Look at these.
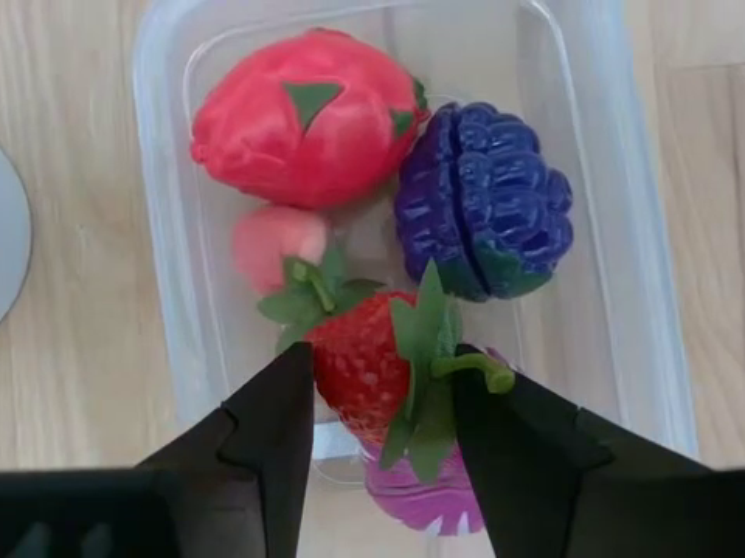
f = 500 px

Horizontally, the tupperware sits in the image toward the right.
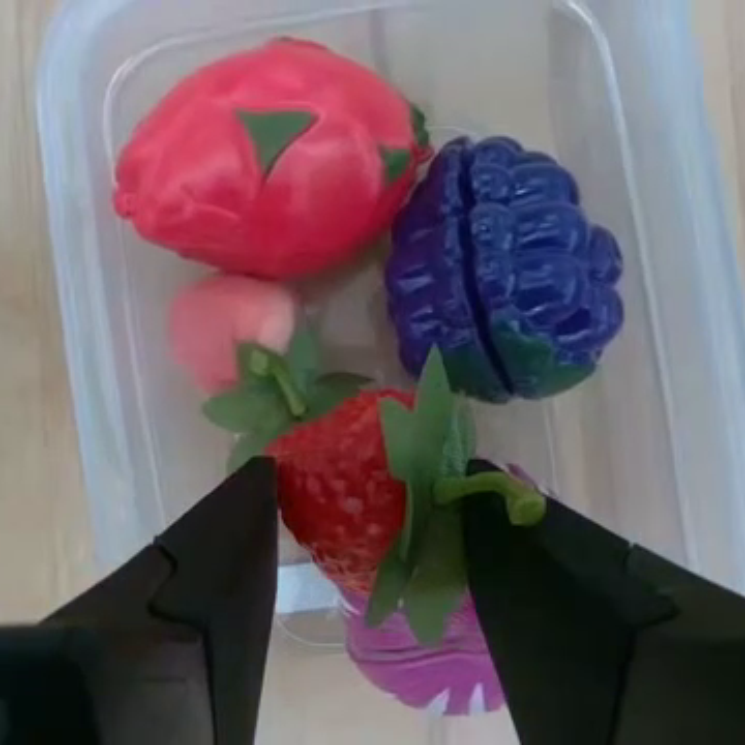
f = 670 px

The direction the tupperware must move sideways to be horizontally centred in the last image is left.
